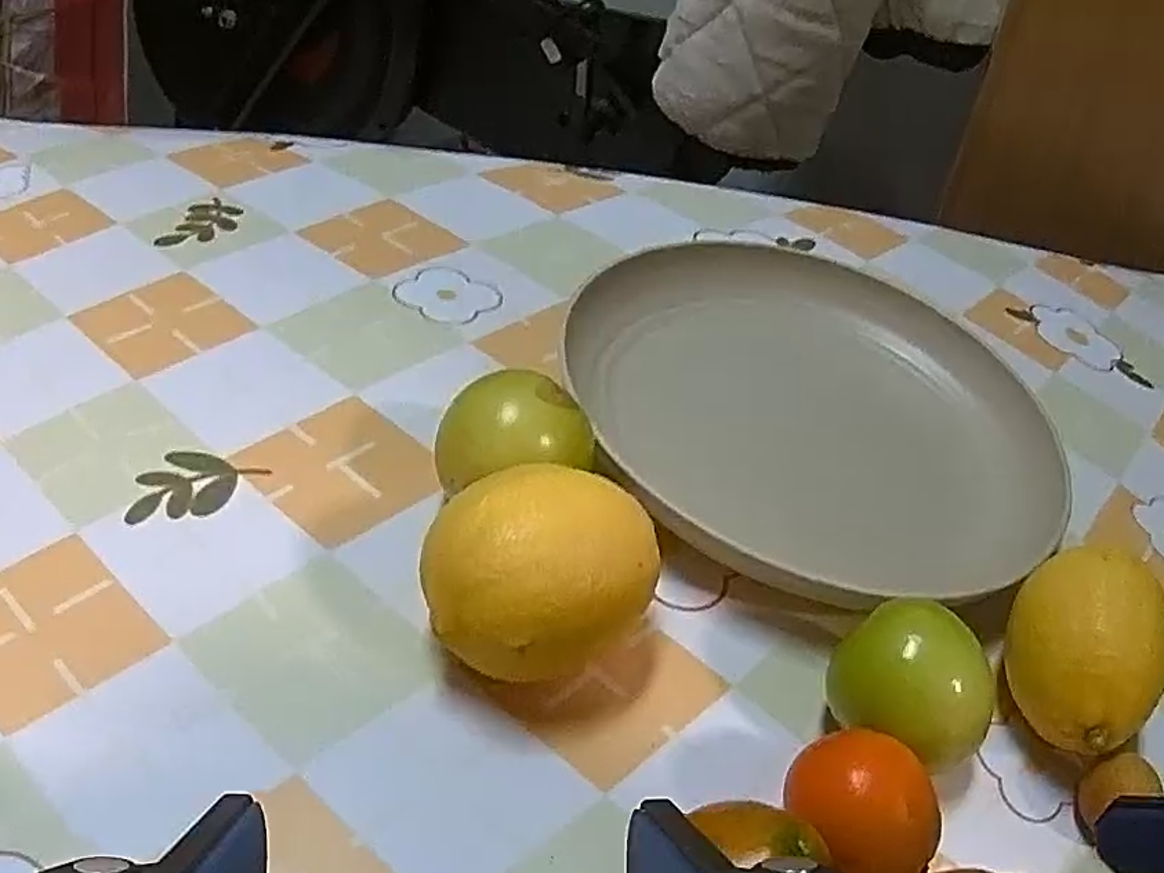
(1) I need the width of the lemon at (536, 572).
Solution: 6.3 cm
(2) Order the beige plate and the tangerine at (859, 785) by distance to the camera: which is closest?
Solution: the tangerine
